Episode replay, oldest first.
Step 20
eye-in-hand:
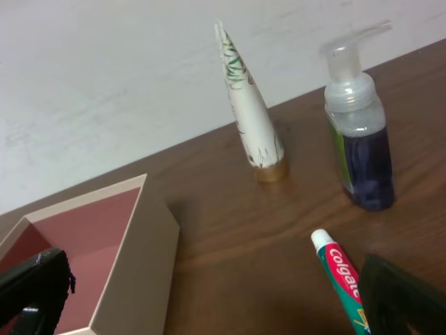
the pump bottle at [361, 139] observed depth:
26 cm
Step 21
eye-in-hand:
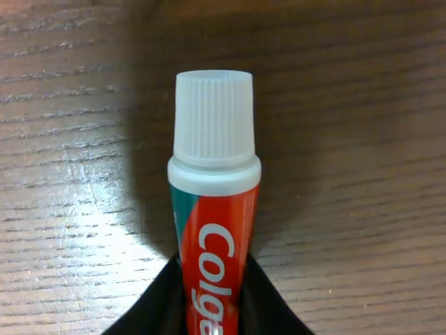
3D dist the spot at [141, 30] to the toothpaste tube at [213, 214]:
5 cm
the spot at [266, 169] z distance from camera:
9 cm
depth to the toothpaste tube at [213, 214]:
7 cm
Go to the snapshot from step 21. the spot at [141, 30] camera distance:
7 cm
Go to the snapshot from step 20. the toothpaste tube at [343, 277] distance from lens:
24 cm
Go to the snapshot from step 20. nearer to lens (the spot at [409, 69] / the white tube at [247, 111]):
The white tube at [247, 111]
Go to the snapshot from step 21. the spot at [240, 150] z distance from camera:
7 cm
